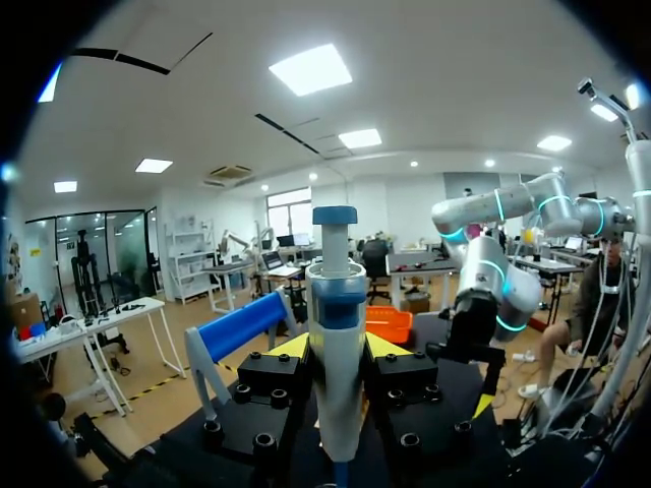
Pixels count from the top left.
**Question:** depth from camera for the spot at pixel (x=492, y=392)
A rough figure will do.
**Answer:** Around 0.2 meters.

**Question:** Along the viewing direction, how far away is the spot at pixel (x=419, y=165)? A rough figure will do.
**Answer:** Around 4.3 meters.

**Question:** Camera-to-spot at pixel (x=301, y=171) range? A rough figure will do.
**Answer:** Around 4.3 meters.

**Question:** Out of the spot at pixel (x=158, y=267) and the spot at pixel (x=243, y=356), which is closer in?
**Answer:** The spot at pixel (x=243, y=356).

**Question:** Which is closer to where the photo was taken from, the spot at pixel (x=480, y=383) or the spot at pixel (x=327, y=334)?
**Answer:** The spot at pixel (x=327, y=334).

